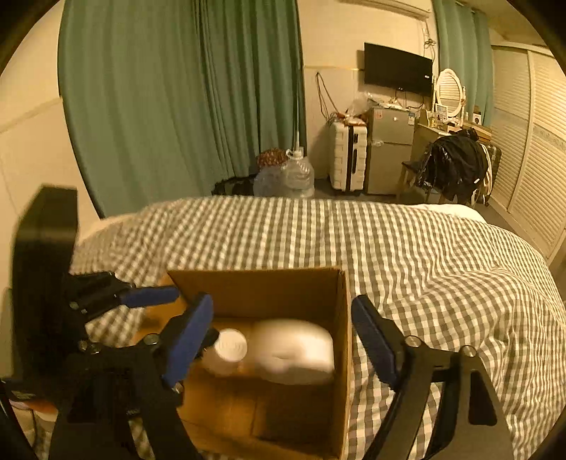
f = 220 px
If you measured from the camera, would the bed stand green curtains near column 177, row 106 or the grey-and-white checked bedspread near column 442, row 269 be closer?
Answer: The grey-and-white checked bedspread.
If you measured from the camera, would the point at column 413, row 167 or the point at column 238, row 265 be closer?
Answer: The point at column 238, row 265.
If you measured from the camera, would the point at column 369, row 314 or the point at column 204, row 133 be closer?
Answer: The point at column 369, row 314.
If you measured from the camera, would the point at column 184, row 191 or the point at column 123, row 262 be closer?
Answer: The point at column 123, row 262.
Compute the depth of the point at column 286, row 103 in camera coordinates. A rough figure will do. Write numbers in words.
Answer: One hundred eighty-six centimetres.
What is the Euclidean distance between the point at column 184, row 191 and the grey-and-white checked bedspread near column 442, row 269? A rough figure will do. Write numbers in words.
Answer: One hundred sixty centimetres.
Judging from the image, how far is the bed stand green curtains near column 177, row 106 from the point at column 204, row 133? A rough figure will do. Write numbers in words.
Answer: Fifty-five centimetres.
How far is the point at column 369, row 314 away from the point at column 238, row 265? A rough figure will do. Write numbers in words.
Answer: Twenty-nine centimetres.
